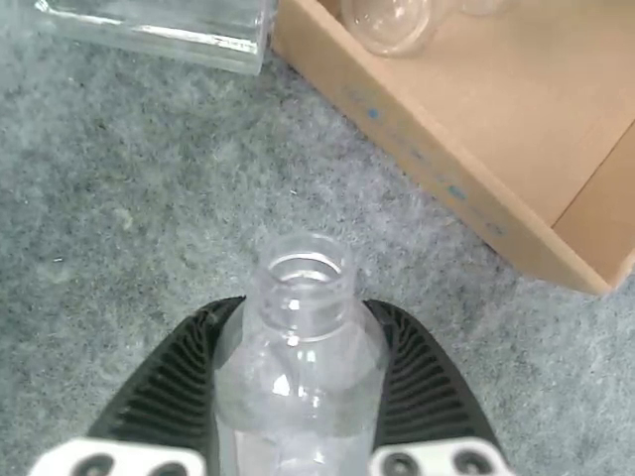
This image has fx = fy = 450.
**Question:** How far away does the spot at <86, 362> sit from the point where this was shot? In meters, please. Answer in JSON.
**Answer:** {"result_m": 0.183}

**Question:** From the camera, how far is the uncapped bottle at <298, 391>? In meters, please. Answer in JSON.
**Answer:** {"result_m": 0.108}

**Question:** Which is farther out, the spot at <331, 110> or the spot at <427, 398>? Answer in JSON.
**Answer:** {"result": "spot at <331, 110>"}

**Question:** Find which of the spot at <330, 373> and the spot at <432, 55> lies farther from the camera. Answer in JSON.
**Answer:** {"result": "spot at <432, 55>"}

